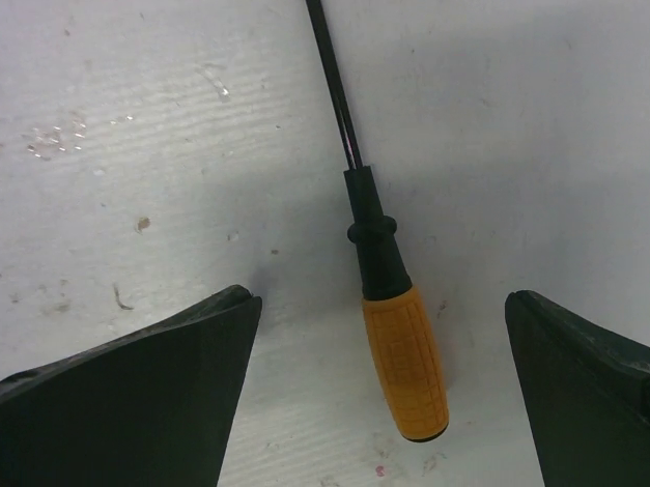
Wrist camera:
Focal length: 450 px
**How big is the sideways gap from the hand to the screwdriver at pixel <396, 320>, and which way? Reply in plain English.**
Compared with the fingertips, the screwdriver at pixel <396, 320> sits off to the side by 0.006 metres right.

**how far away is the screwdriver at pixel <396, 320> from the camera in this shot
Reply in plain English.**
The camera's distance to the screwdriver at pixel <396, 320> comes out to 0.144 metres.

